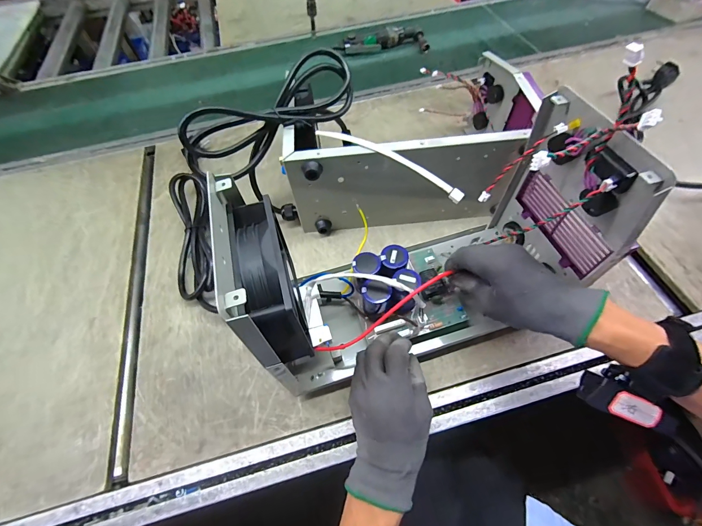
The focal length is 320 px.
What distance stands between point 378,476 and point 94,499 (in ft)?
1.038

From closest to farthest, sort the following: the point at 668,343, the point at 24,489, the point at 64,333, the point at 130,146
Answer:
the point at 668,343 → the point at 24,489 → the point at 64,333 → the point at 130,146

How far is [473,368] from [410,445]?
0.456 feet

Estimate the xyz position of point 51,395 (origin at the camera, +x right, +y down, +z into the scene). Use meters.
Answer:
(-0.385, 0.171, 0.410)

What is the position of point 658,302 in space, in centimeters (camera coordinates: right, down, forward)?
(41.9, 5.3, 43.4)

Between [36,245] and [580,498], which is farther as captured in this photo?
[580,498]

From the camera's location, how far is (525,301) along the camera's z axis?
0.303 meters

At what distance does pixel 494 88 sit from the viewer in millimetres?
519

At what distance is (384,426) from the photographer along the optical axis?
1.003ft

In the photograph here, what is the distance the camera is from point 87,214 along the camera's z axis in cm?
56.3

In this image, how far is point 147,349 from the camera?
43.6 centimetres

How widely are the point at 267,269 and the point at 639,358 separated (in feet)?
1.063

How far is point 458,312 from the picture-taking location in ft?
1.315

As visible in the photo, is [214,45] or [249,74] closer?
[249,74]

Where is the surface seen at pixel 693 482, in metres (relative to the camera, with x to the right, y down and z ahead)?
(0.876, 0.563, 0.815)

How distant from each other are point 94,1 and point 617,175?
5.797ft

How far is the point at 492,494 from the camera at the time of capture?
44.0cm

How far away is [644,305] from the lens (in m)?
0.427

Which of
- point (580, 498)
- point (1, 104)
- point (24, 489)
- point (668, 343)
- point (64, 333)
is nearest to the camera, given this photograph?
point (668, 343)

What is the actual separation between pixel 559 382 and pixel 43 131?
1108mm

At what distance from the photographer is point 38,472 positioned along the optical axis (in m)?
0.366

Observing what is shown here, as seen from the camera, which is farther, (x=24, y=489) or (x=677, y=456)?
(x=677, y=456)

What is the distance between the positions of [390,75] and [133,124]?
1.996 ft
